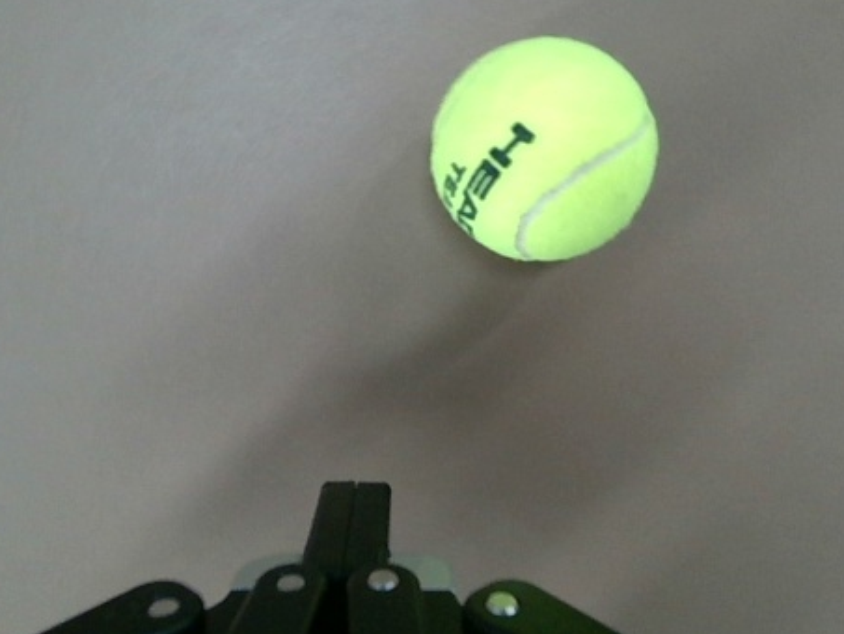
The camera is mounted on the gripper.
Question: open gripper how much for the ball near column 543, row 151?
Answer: 6.4 centimetres

